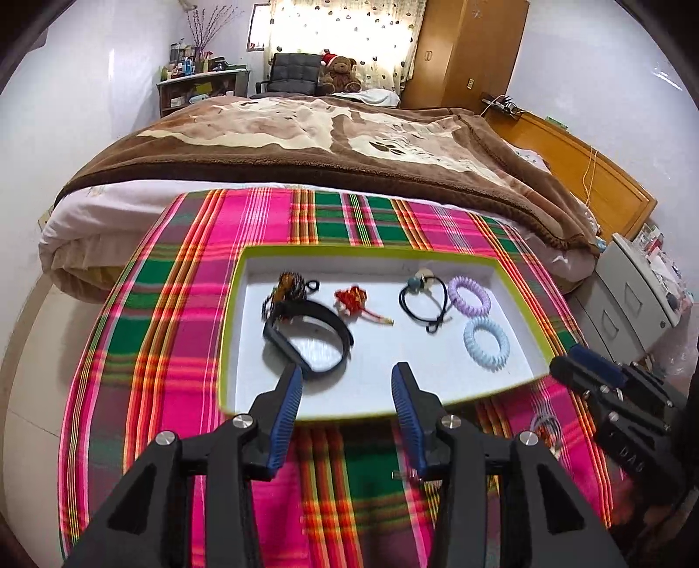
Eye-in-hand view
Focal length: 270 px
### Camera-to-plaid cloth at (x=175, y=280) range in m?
approximately 0.224 m

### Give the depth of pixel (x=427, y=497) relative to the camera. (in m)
approximately 0.141 m

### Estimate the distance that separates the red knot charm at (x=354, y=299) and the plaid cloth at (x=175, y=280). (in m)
approximately 0.174 m

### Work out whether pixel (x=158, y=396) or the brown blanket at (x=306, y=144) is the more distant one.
the brown blanket at (x=306, y=144)

